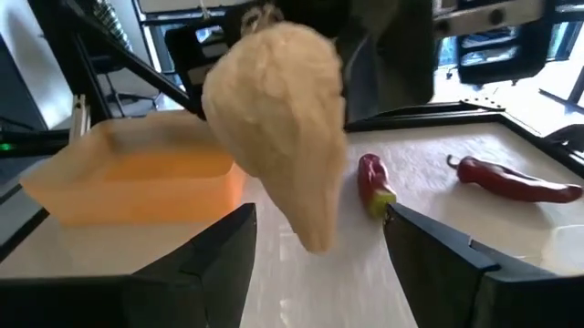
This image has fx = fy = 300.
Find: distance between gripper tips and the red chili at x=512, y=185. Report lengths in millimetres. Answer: 354mm.
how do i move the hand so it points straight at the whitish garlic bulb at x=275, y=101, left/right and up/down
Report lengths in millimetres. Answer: 16mm left / 45mm up.
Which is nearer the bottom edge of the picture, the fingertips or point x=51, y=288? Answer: Point x=51, y=288.
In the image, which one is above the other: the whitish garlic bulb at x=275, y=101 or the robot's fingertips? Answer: The whitish garlic bulb at x=275, y=101.
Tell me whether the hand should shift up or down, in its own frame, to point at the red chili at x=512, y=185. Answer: Down.
